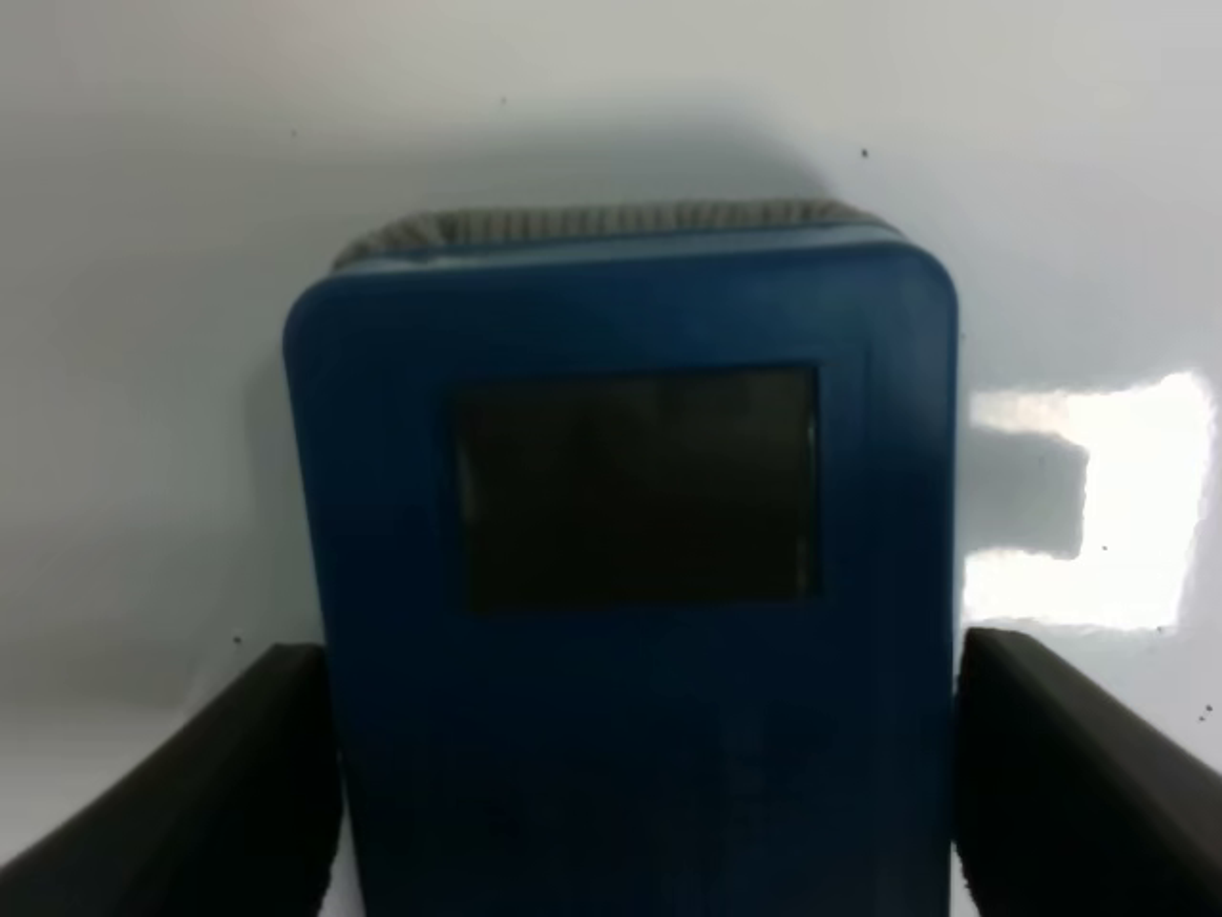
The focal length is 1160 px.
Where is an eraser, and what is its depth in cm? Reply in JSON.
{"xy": [642, 478], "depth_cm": 9.1}
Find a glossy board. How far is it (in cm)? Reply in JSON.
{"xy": [193, 191], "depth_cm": 11.3}
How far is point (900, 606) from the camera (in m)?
0.094
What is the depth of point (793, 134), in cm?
11.3
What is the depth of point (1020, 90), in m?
0.113
